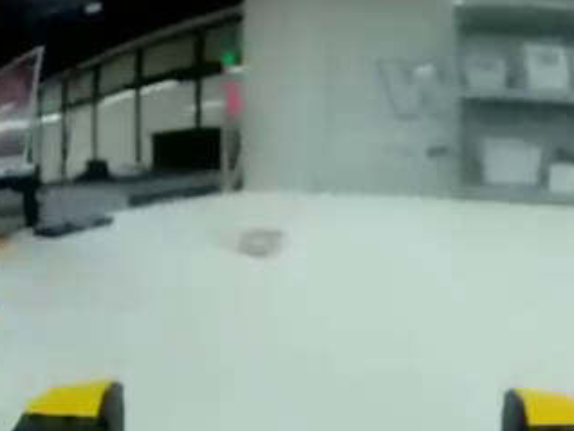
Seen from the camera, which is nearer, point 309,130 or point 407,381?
point 407,381

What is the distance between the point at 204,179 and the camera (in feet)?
9.280

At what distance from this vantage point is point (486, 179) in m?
2.133

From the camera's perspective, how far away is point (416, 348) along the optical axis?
0.787ft

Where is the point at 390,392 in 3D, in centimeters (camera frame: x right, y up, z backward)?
(5.7, -9.9, -19.3)

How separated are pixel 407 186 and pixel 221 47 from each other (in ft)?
8.071

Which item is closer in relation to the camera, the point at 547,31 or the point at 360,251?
the point at 360,251

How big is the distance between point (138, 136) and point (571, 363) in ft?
15.306

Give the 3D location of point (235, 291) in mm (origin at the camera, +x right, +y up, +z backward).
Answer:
(-50, -73, -364)

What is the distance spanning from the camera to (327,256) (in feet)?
1.585

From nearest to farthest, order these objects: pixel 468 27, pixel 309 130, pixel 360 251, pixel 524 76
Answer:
pixel 360 251 < pixel 524 76 < pixel 468 27 < pixel 309 130

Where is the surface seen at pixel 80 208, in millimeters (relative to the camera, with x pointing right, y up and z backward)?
(-1416, 51, -2358)

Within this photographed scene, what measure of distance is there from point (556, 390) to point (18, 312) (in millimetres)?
420

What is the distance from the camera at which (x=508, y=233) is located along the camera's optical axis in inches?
23.57

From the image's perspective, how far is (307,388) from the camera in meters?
0.202

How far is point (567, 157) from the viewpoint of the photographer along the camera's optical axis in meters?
2.095

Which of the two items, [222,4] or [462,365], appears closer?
[462,365]

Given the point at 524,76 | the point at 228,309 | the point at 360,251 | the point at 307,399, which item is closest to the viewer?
the point at 307,399

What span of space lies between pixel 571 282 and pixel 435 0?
2752mm

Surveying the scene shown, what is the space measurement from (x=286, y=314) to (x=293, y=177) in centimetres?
265.4

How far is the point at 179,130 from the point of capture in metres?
3.739

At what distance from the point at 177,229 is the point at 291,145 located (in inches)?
90.59

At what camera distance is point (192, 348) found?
249mm
